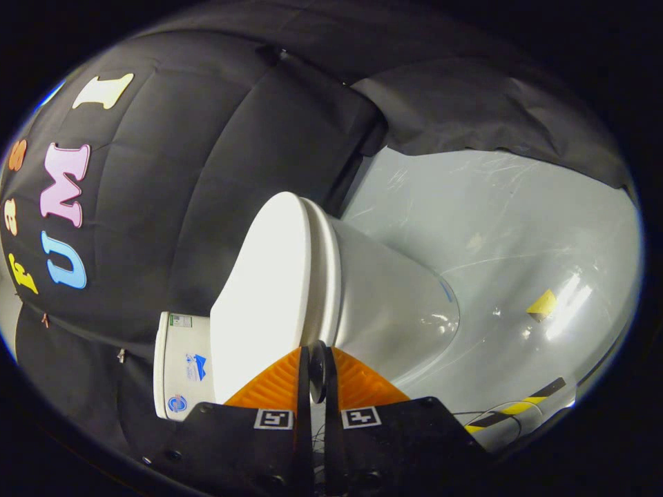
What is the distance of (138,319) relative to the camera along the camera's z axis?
79.6 cm

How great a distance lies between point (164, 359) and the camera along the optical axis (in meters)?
0.35

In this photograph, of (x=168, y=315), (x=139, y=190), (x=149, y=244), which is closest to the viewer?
(x=168, y=315)

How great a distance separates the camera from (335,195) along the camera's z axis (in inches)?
40.67

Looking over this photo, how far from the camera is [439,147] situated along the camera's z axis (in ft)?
2.12

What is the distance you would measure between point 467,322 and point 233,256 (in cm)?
91.2

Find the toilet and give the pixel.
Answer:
[379, 304]

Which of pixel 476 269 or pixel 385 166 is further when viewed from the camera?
pixel 385 166

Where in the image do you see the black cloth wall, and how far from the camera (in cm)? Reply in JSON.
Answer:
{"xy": [192, 172], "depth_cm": 62.1}

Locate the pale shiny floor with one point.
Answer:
(510, 228)

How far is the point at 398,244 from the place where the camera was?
725mm

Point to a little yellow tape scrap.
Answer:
(541, 304)

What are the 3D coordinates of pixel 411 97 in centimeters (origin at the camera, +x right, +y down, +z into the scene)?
(28.0, -57.9, 53.4)

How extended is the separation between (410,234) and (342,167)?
1.514 feet

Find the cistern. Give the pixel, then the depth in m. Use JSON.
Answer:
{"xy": [182, 366], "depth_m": 0.361}

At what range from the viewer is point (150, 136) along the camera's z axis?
45.2cm

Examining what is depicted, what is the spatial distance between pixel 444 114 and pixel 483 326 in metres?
0.73

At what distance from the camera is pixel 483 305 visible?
0.43m

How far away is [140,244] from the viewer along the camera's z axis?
2.134ft

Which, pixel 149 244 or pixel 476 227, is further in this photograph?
pixel 149 244

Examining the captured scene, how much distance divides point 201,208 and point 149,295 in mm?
591

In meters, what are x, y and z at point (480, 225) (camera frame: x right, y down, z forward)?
(0.408, -0.074, 0.504)
